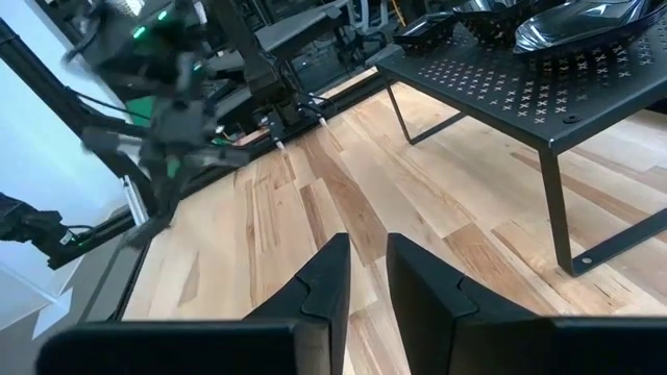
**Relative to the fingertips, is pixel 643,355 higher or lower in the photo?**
Pixel 643,355 is lower in the photo.

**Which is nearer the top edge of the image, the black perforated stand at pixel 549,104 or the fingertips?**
The black perforated stand at pixel 549,104 is closer to the top edge than the fingertips.

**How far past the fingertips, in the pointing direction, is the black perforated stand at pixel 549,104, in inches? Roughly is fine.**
Approx. 5 in.

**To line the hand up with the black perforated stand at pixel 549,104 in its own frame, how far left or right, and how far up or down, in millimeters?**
The gripper should go 132 mm to the right and 28 mm up.

